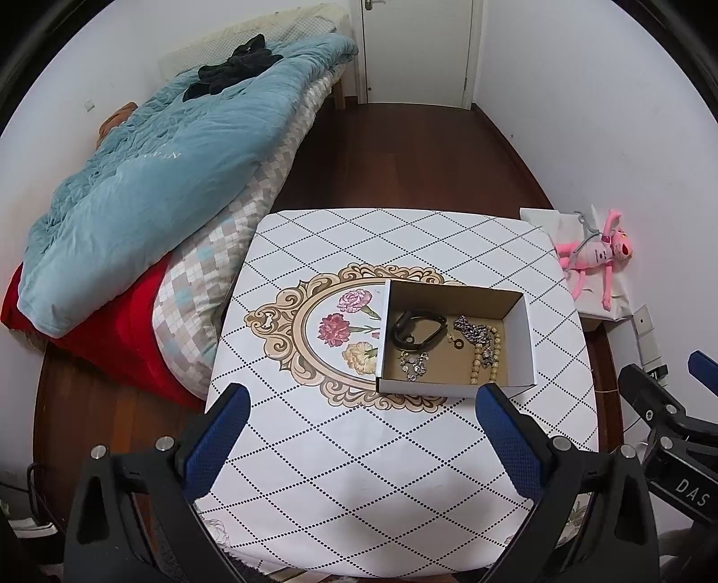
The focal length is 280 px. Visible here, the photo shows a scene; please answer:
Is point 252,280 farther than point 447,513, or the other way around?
point 252,280

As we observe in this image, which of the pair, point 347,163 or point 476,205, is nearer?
point 476,205

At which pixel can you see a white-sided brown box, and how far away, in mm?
[453, 345], 347 mm

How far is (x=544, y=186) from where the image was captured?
1.046 m

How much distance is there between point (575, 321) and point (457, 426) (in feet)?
0.884

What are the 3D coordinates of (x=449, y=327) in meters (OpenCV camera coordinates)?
(0.119, 0.031, 0.359)

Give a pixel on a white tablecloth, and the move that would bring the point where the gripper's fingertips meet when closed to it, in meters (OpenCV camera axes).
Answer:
(359, 471), offset (-0.002, 0.158, 0.147)

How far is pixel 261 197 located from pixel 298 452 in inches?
19.75

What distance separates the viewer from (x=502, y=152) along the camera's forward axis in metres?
1.394

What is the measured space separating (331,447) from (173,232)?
41.1cm

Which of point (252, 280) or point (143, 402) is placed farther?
point (143, 402)

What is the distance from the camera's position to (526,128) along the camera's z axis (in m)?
1.074

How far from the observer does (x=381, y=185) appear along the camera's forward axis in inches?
47.53

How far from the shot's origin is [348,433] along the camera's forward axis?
30.2 cm

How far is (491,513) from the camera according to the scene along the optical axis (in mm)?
235

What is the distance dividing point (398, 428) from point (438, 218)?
356mm

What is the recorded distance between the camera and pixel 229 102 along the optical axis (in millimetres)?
509

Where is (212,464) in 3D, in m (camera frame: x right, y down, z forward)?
(-0.049, 0.053, 0.071)

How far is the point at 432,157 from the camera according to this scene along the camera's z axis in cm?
133.2
